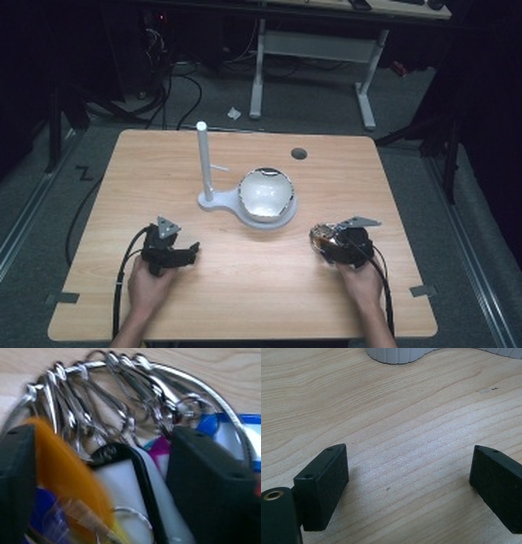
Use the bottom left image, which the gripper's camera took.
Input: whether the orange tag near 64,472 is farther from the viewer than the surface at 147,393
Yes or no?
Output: no
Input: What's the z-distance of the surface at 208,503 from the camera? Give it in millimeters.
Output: 77mm
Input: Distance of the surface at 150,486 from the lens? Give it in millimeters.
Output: 100mm
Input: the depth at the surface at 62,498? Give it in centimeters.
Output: 9.0cm
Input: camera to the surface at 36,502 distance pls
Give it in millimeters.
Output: 87mm
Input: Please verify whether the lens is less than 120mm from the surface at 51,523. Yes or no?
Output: yes
